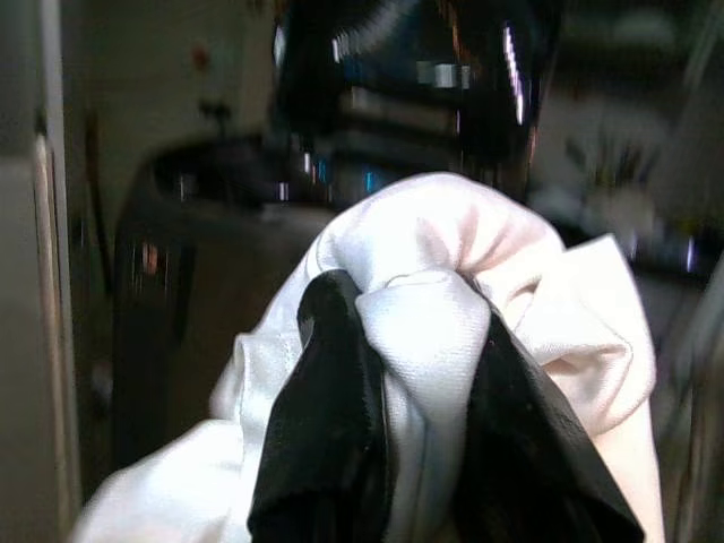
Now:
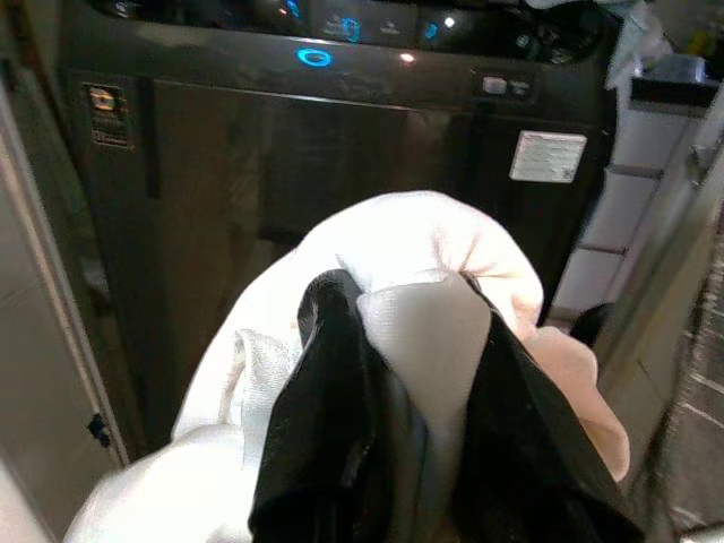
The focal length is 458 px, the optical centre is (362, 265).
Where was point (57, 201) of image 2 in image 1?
[85, 324]
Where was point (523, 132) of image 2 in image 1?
hidden
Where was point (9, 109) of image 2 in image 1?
[68, 247]
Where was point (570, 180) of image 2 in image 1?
hidden
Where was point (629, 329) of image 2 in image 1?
out of view
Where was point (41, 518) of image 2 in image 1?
out of view
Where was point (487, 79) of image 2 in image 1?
hidden
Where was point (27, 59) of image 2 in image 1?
[95, 209]
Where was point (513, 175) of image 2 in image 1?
hidden
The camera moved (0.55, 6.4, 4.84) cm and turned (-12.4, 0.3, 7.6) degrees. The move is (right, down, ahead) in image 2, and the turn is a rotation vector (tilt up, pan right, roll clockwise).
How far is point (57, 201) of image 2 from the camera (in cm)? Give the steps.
Match in image 1: (85, 324)
Lens distortion: small
Corrected for the turn = (85, 324) rotated by (12.4, -0.3, -7.6) degrees = (89, 261)
Shift in y = 261 − 201 = 60 px
Pixels from centre = 261 − 265 = -4 px
Depth = (focal length × move down − pixels from centre × move ahead) ÷ shift = (458 × 6.4 − (-4) × 4.84) ÷ 60 = (2931.2 − (-19.36)) ÷ 60 = 2950.56 ÷ 60 = 49.2 cm
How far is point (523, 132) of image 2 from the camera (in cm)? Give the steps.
Match in image 1: hidden, so can't triangulate
Depth ≈ 38.3 cm
